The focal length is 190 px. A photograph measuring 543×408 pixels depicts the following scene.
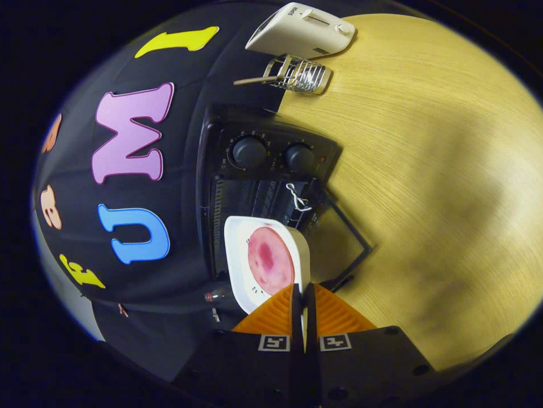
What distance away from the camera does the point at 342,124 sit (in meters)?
0.253

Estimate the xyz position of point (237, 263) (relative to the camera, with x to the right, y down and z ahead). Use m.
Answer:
(-0.051, 0.096, 0.249)

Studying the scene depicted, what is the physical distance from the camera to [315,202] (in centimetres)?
26.4

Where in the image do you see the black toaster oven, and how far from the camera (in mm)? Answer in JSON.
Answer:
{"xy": [271, 169], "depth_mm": 229}

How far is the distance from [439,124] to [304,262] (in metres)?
0.214

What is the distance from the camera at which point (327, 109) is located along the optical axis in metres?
0.280

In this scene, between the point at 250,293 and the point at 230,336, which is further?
the point at 250,293

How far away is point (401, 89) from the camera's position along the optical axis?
0.483 feet

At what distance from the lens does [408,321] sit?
0.144 metres

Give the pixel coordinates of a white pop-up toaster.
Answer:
[303, 30]

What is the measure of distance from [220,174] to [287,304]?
169mm

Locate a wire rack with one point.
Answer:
(301, 75)

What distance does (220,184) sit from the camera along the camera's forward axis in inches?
8.66

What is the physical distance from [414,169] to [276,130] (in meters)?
0.165

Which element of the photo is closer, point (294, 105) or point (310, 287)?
point (310, 287)

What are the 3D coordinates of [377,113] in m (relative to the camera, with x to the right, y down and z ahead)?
(0.134, -0.143, 0.191)

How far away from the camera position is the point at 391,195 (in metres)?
0.188

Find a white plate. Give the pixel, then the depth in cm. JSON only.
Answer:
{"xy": [237, 267], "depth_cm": 24.9}

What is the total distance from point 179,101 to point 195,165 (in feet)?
0.812

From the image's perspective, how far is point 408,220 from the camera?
6.60 inches

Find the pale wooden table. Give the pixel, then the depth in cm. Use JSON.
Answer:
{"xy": [447, 169], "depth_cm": 12.0}

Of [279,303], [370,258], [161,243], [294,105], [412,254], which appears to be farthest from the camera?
[161,243]
